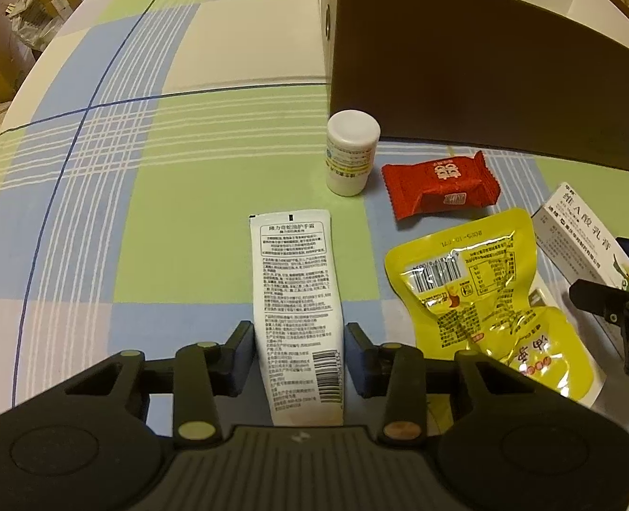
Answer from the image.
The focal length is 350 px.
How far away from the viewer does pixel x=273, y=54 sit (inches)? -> around 10.6 inches
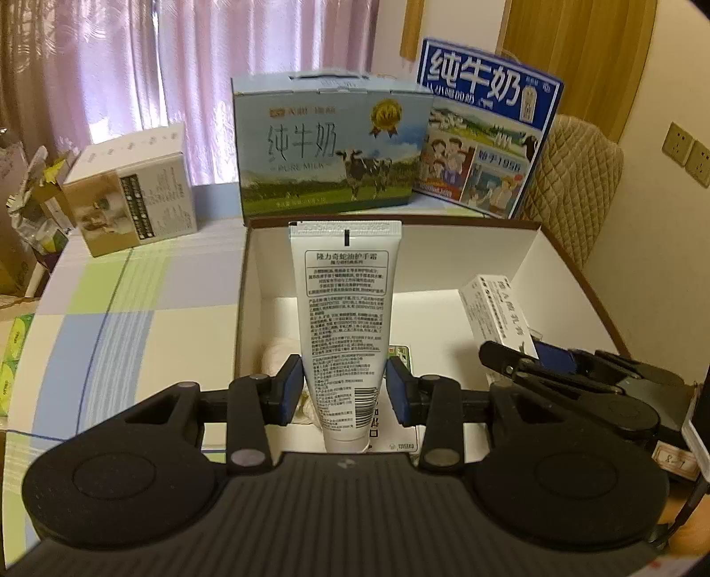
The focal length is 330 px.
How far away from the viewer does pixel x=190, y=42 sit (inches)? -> around 35.9 inches
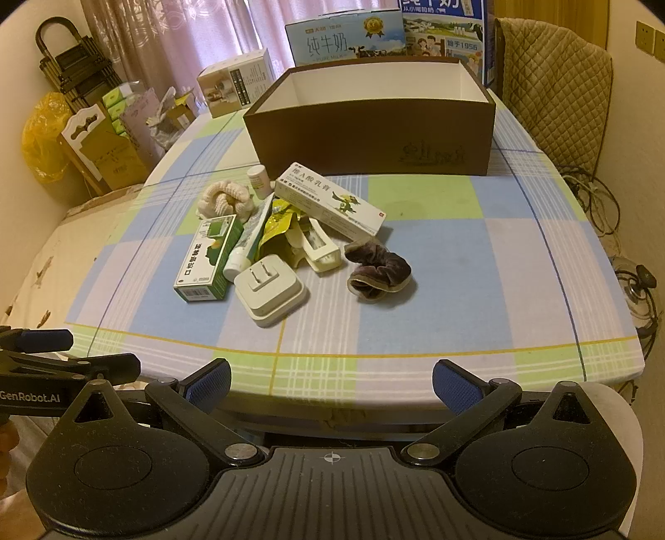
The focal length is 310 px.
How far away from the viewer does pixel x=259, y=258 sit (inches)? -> around 13.0 inches
